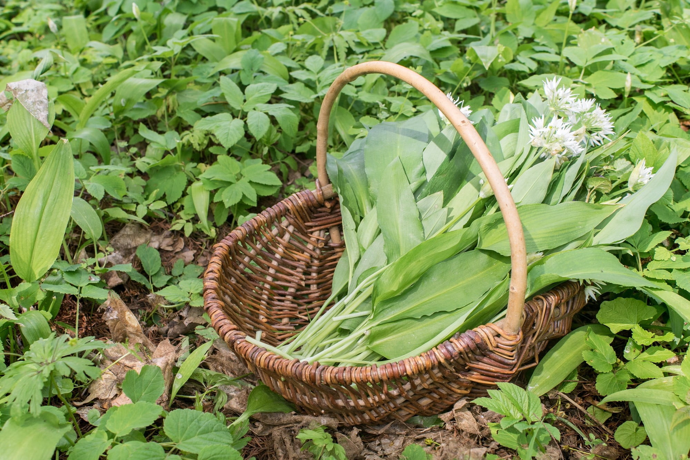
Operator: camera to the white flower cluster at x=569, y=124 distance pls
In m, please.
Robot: The camera is 0.503 meters from the white flower cluster at x=569, y=124.
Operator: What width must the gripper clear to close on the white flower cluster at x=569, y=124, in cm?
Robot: Around 6.3 centimeters across.
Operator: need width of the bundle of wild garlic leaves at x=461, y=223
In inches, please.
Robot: Maybe 6.4 inches.
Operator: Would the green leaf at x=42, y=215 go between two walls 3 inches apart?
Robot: Yes
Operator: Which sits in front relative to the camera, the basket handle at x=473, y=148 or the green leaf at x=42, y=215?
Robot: The basket handle is in front.
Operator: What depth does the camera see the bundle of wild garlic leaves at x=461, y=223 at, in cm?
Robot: About 50.1 centimeters from the camera.
